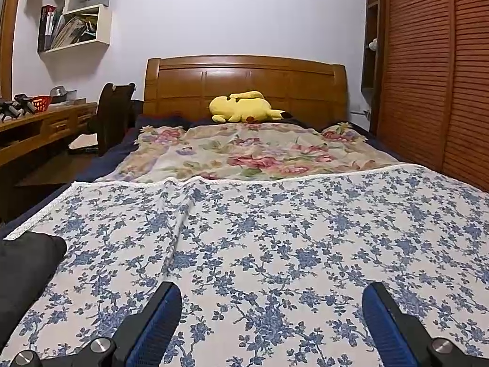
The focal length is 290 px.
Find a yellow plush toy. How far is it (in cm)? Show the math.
Position in the image: (248, 105)
Edge pixels: (210, 111), (269, 104)
Apparent size = √((269 − 210)² + (111 − 104)²) = 59 px
Physical size ≈ 36.9 cm
Depth = focal length × physical size ÷ apparent size = 290 × 36.9 ÷ 59 = 181.4 cm
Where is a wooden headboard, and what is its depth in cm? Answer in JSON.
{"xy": [311, 90], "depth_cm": 193.6}
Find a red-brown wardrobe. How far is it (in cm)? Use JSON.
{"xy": [484, 95], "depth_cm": 83.4}
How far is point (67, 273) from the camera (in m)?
0.41
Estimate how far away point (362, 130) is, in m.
1.73
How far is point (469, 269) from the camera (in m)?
0.48
